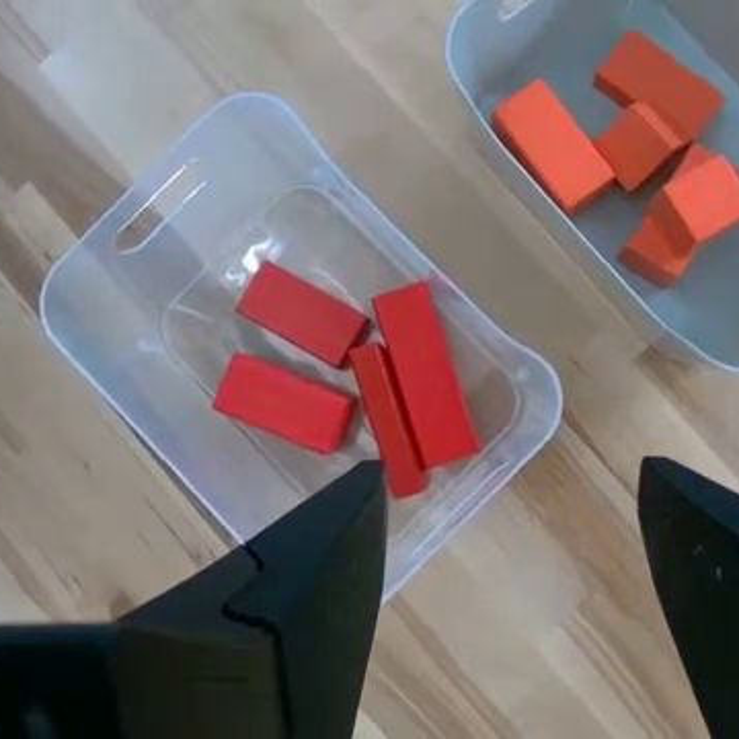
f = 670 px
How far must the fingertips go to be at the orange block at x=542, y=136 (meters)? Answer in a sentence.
Measured from the fingertips, the orange block at x=542, y=136 is 0.250 metres away.
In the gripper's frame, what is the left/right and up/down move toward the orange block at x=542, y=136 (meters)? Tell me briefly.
You'd move 0.030 metres right and 0.049 metres up.
